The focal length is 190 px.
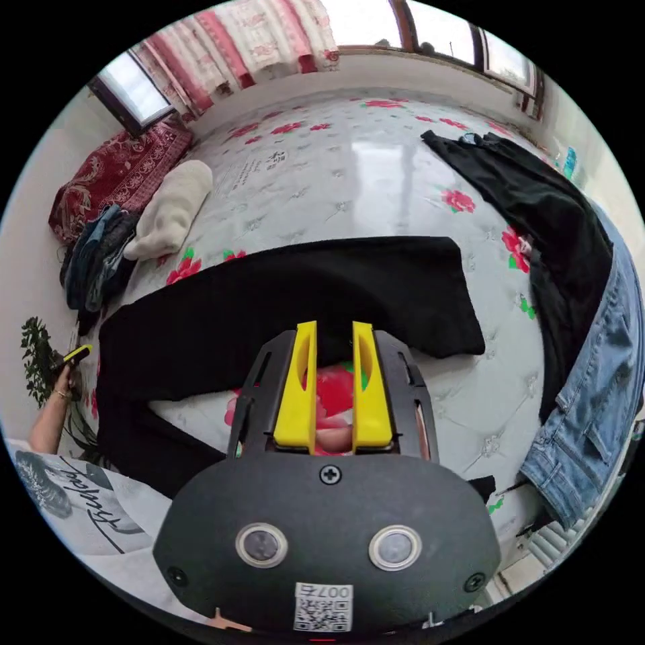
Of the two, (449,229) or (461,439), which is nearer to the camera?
(461,439)

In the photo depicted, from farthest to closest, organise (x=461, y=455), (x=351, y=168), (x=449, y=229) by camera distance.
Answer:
1. (x=351, y=168)
2. (x=449, y=229)
3. (x=461, y=455)

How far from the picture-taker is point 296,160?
1.349 ft

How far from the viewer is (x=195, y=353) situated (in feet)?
0.97

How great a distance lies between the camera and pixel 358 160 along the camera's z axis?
1.187ft

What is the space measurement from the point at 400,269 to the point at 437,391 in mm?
181

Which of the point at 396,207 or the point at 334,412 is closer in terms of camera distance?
the point at 334,412

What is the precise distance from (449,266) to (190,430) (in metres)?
0.53

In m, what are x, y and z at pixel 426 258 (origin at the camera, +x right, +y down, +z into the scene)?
(0.161, -0.108, 0.253)

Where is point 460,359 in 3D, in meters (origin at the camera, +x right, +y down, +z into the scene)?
(0.190, 0.042, 0.216)

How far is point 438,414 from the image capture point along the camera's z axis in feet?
0.67

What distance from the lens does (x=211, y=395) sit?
0.28m

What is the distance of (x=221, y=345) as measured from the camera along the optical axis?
28.8cm

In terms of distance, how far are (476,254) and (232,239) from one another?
18.93 inches

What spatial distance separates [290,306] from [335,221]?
183 millimetres

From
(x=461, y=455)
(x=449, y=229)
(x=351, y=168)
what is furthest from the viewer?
(x=351, y=168)

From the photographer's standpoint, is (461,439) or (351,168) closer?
(461,439)

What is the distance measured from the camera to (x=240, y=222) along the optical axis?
14.78 inches

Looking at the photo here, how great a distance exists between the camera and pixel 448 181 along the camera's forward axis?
0.979ft

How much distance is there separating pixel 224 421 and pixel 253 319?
0.572 ft

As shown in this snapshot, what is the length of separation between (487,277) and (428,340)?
0.17 m

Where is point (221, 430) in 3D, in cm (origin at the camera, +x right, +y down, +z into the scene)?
(-16.4, 16.7, 26.1)

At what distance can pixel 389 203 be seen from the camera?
30.5cm
